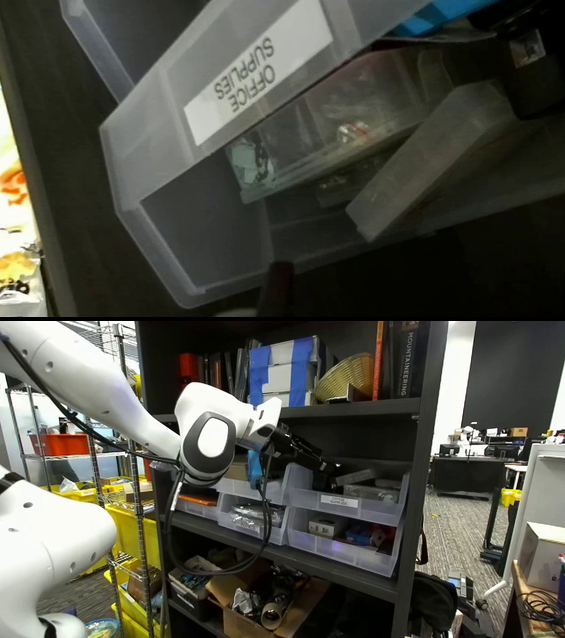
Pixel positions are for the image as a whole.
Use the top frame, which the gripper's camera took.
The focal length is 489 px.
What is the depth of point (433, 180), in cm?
23.3
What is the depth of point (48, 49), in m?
0.276
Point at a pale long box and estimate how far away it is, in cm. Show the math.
Location: (430, 162)
Endpoints: (355, 224), (508, 100)
Apparent span = sqrt((508 - 355)^2 + (224 - 100)^2) = 197 px
Physical span: about 9.9 cm
Distance = focal length * physical span / apparent span = 489 * 9.9 / 197 = 24.6 cm
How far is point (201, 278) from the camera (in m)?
0.294
